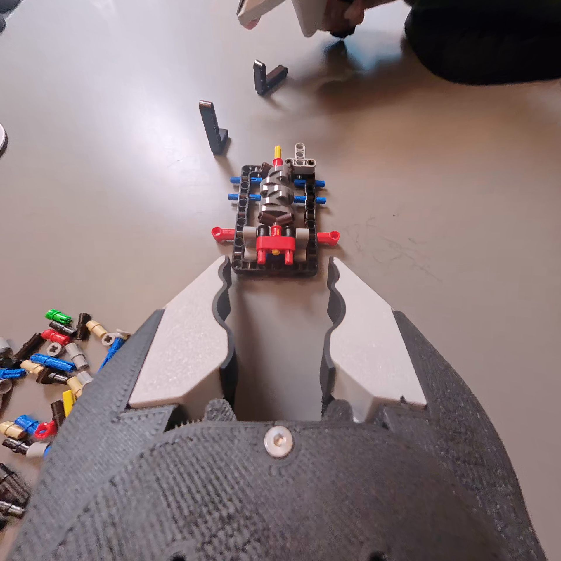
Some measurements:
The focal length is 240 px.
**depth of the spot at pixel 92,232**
16.7 centimeters

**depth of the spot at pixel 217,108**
21.1 centimeters

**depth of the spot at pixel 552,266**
17.0 centimeters

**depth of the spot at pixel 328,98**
22.0 centimeters

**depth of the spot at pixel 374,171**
19.4 centimeters

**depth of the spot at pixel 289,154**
19.7 centimeters

